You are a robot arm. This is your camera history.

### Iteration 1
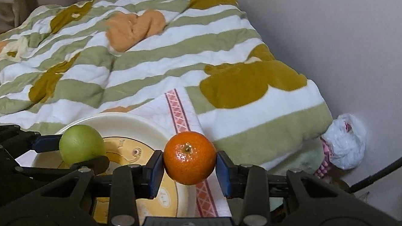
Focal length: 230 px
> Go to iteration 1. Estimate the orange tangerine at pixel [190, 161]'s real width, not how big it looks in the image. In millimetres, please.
33

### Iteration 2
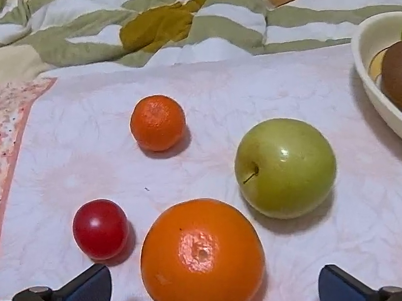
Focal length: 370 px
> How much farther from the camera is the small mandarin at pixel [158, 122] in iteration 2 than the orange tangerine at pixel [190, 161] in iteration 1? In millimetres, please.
99
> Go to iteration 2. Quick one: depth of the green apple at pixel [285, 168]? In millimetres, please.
179
